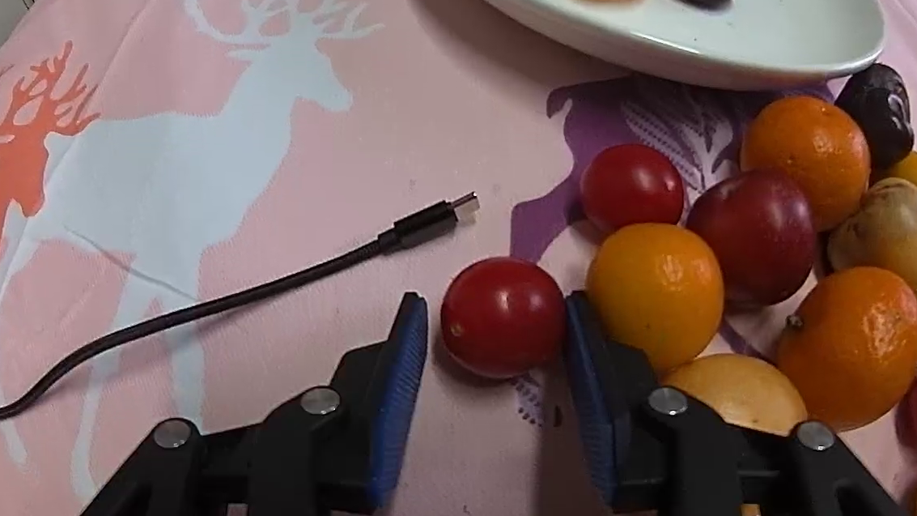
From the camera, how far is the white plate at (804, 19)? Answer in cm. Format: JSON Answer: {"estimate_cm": 22.2}
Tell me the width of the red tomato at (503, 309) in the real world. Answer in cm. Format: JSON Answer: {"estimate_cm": 2.8}
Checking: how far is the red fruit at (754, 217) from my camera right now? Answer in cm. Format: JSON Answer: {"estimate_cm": 11.6}
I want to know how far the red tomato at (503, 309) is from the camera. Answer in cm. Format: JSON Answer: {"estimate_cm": 10.7}
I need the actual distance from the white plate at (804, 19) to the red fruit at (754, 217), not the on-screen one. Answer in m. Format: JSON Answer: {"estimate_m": 0.178}
